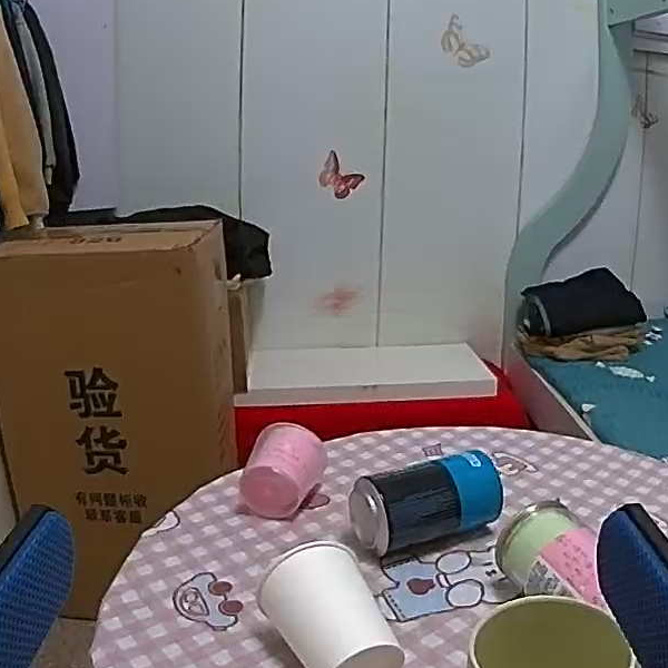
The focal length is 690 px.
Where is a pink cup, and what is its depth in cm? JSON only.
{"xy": [283, 470], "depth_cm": 57.1}
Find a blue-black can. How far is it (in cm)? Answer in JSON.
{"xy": [424, 500], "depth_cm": 51.0}
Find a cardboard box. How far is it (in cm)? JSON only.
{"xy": [111, 403], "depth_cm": 123.6}
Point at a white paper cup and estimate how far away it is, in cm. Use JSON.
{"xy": [327, 632], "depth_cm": 37.0}
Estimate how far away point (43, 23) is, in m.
1.60
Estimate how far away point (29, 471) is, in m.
1.28
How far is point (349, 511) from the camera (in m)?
0.54
